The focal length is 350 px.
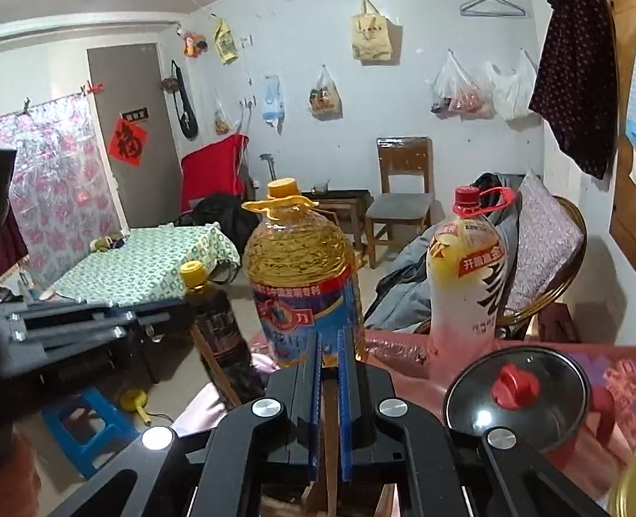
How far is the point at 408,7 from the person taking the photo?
70.52 inches

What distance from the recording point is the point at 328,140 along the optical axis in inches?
98.47

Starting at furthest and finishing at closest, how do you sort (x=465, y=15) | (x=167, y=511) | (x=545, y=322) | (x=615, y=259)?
(x=465, y=15)
(x=545, y=322)
(x=615, y=259)
(x=167, y=511)

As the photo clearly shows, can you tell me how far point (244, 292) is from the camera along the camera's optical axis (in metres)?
2.42

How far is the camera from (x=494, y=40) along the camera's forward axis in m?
1.67

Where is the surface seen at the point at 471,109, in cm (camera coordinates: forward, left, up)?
(193.5, -97.8, 95.2)

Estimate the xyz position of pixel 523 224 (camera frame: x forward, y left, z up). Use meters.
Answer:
(0.925, -0.623, 0.102)

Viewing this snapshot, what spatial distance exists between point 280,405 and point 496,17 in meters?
2.43

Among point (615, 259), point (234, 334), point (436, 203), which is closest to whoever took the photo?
point (234, 334)

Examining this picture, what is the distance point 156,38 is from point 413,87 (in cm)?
235.1

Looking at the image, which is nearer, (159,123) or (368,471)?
(368,471)

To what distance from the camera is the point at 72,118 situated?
6.291 ft

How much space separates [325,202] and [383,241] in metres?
0.51

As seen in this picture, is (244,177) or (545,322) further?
(244,177)

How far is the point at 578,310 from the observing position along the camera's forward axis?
1.12 m

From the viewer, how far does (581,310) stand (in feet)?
3.54

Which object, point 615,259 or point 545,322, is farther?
point 545,322

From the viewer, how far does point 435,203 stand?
2406 millimetres

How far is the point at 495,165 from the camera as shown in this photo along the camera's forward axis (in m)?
2.08

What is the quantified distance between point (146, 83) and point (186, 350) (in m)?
2.29

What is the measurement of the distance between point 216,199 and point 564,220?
89.82 inches

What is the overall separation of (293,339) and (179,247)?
153.7 cm

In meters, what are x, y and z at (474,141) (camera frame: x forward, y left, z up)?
(2.070, -1.040, 0.780)
